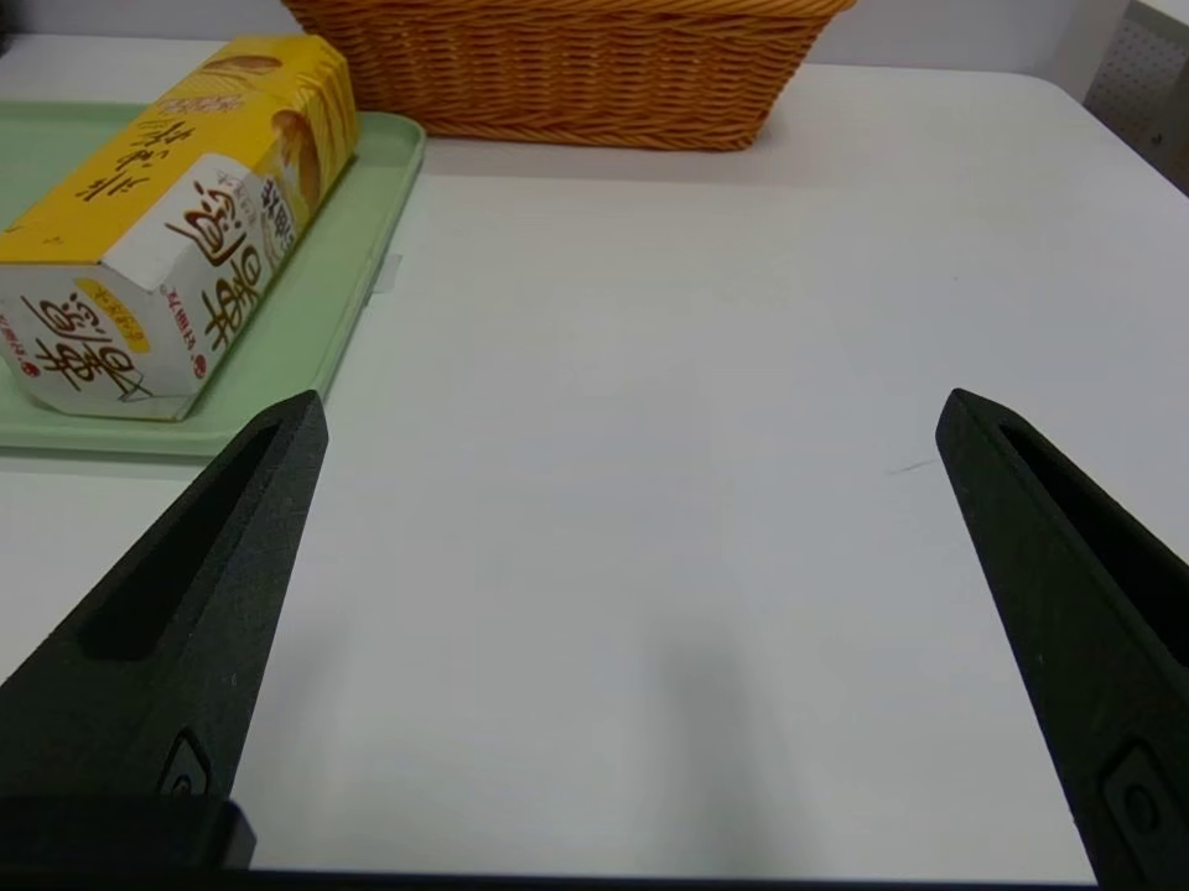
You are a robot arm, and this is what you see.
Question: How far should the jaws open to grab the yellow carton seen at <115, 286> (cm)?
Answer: 7.3cm.

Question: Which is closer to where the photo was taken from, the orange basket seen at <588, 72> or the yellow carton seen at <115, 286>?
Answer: The yellow carton.

